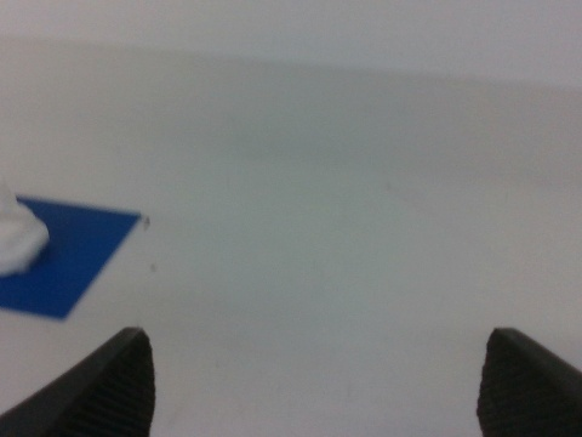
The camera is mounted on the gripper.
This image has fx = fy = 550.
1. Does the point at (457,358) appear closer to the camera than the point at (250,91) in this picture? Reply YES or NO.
YES.
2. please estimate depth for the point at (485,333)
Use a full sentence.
The depth at the point at (485,333) is 303 mm.
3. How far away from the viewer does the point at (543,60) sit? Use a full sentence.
From where the picture was taken, the point at (543,60) is about 574 mm away.
